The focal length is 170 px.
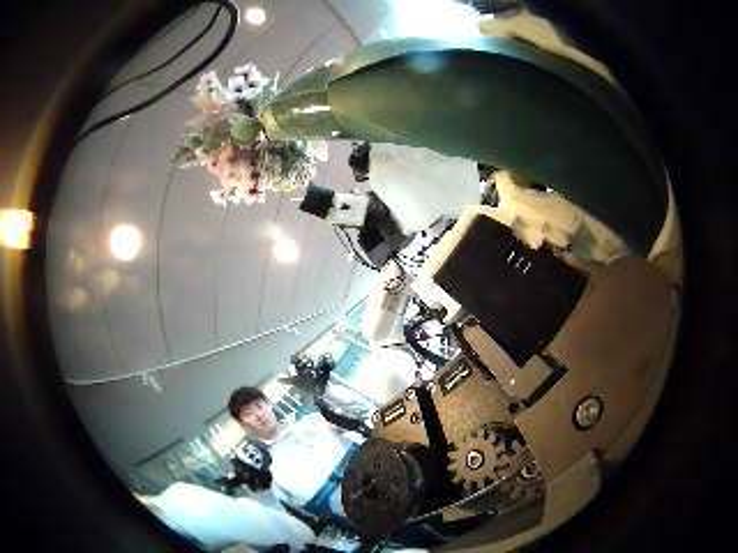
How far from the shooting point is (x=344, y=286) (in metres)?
3.170

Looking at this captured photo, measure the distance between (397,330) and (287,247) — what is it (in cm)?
181.3

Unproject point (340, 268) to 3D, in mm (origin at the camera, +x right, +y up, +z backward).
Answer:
(-389, 61, -2854)

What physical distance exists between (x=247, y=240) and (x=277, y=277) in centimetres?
56.5

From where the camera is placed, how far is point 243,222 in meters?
1.343

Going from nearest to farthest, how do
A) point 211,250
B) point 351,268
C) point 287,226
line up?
point 211,250 < point 287,226 < point 351,268

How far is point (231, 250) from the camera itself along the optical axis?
4.318 feet

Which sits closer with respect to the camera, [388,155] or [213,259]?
[388,155]

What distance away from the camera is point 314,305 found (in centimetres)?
258.6

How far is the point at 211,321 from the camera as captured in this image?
1.265 meters

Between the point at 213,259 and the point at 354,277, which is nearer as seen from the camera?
the point at 213,259

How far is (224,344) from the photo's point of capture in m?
1.428

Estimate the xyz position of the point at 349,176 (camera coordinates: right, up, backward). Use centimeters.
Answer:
(-21.4, 142.6, -238.7)

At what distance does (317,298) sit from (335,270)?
52.9 centimetres

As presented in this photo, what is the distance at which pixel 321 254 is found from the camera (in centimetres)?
238.4

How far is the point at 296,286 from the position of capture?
214.8 cm

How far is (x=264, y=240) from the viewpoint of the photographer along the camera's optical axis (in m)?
1.587

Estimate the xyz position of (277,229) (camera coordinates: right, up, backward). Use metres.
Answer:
(-0.899, 0.449, -1.685)

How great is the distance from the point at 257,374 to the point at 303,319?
3.410 ft

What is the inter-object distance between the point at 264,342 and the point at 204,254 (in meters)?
1.322

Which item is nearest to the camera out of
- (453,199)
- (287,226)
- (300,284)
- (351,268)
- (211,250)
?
(453,199)

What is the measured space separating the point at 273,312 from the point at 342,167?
2131mm

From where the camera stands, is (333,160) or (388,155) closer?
(388,155)
